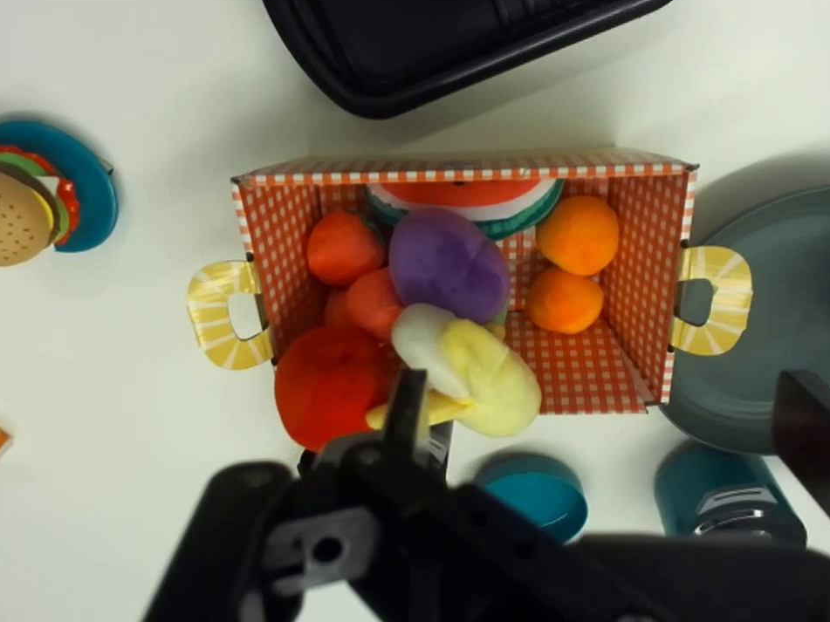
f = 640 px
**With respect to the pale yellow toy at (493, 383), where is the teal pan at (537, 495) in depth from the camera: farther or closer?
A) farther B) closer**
A

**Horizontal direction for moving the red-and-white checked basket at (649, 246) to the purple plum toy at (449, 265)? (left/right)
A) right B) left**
B

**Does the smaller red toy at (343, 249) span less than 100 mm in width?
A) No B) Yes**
B

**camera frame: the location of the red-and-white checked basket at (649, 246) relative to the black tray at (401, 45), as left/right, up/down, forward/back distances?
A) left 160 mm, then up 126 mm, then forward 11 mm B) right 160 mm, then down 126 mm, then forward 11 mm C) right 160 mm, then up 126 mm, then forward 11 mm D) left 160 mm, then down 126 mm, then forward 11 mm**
B

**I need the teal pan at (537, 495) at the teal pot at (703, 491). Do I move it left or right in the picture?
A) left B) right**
B

